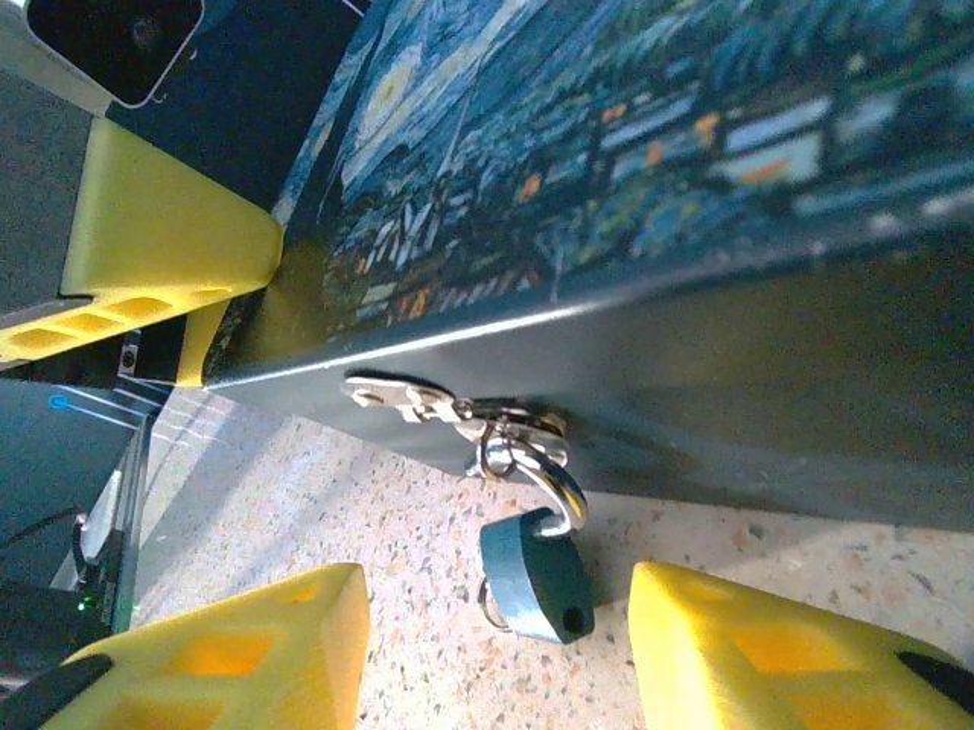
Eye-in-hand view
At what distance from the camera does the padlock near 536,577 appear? Around 11.1 centimeters.
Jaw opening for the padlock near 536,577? Close to 1.9 centimeters.
